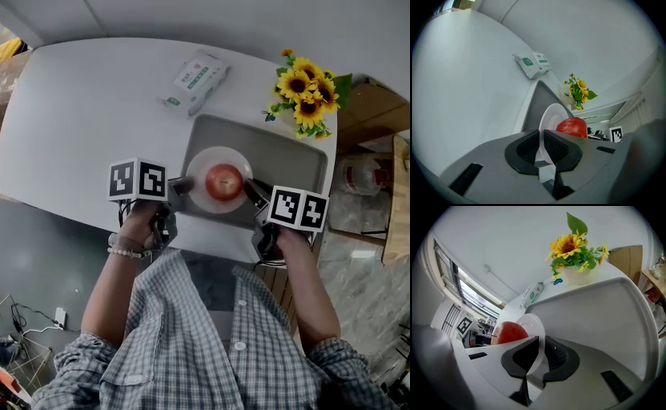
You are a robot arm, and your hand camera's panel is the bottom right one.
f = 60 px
camera to the apple at <509, 332> distance pls
In mm, please.
Answer:
107mm.
I want to know how far the point at <532, 307> is from the camera. In mm, please.
Answer:
277mm.
Estimate how far from the lens the point at <511, 351> is. In mm, please.
Answer:
54mm.
Give me the range from the camera to the point at <510, 277>. In mm, please.
Answer:
572mm.
